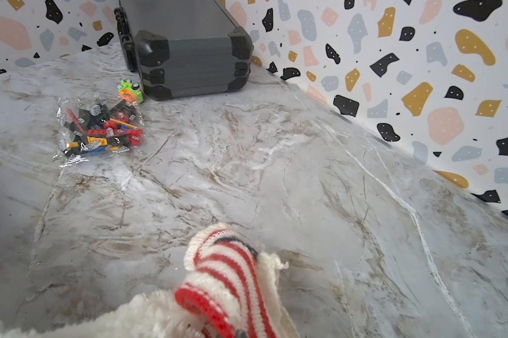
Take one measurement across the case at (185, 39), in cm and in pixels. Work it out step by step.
True span ≈ 24.6 cm
Edges: (120, 39), (251, 39)
Span in the image = 251 - 120 = 131 px
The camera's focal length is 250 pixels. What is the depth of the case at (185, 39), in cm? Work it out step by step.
Depth = focal length × true span / span in the image = 250 × 24.6 / 131 = 46.9 cm
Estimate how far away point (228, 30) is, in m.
0.469
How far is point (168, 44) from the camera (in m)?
0.420
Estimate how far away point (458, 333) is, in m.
0.296
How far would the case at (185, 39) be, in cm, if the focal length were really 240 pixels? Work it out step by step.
Depth = focal length × true span / span in the image = 240 × 24.6 / 131 = 45.1 cm
